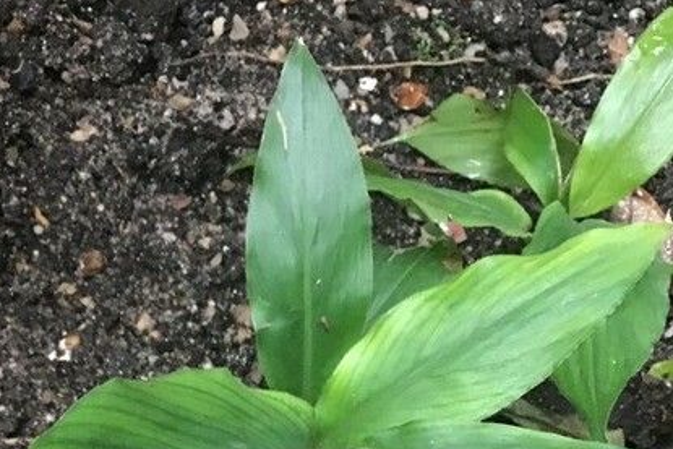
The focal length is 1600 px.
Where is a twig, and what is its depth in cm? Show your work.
Pixel: (333, 67)
Edges: (174, 60), (482, 60)
Size in the image = 482 - 174 = 308 px
Physical size ≈ 11.9 cm
Distance from the camera = focal length * physical size / size in the image = 1600 * 11.9 / 308 = 61.8 cm
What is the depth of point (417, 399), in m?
0.469
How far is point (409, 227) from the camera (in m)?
0.603
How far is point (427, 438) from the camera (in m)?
0.471
